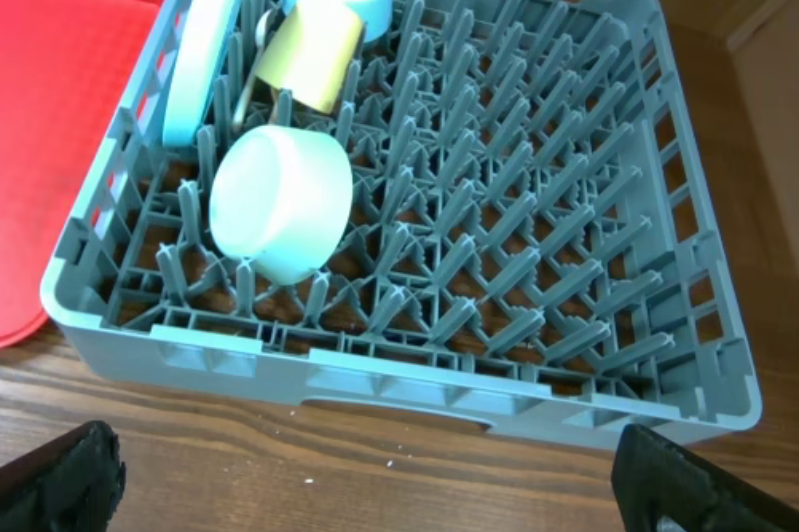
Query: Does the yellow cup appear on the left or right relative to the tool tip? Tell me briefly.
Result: I'd say left.
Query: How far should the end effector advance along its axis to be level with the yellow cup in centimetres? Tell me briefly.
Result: Approx. 38.3cm.
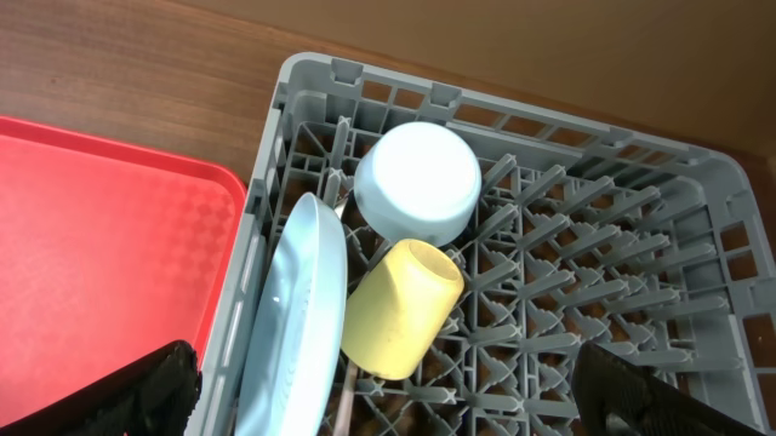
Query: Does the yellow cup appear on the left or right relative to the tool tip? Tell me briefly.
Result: I'd say right.
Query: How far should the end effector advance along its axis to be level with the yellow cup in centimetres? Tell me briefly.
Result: Approx. 14.5cm.
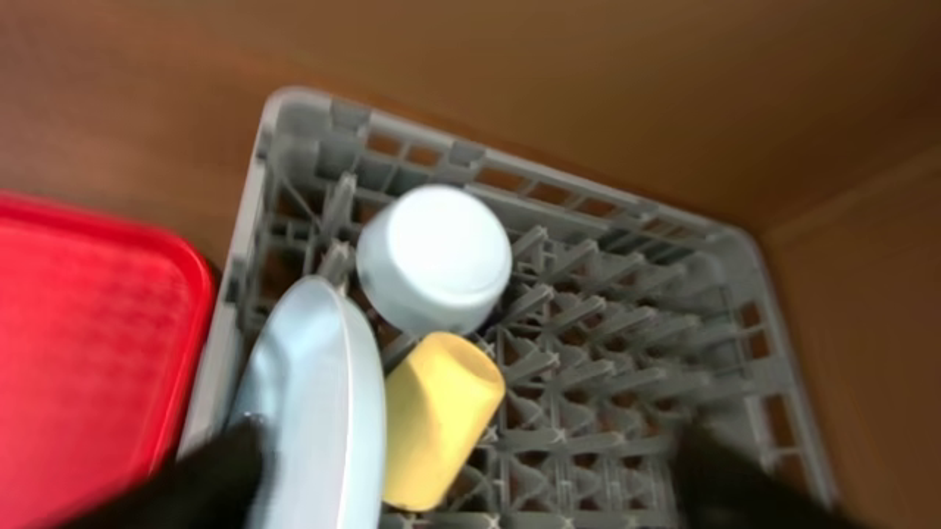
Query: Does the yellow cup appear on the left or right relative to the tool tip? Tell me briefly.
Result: I'd say left.
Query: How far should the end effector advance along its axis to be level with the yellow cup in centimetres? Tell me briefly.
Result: Approx. 13.5cm.
